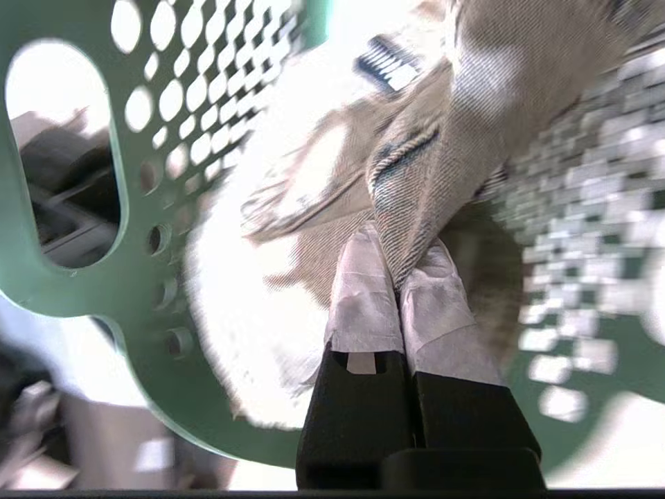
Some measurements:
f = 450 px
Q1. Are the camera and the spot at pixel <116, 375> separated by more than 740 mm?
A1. no

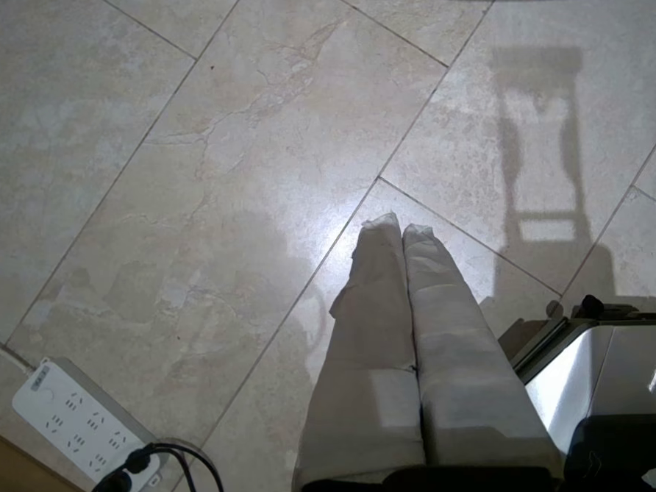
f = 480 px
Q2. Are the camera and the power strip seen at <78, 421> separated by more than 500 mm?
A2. yes

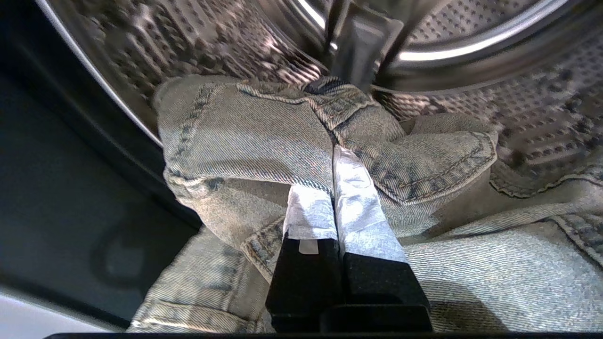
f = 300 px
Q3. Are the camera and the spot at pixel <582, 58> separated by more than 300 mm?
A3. yes

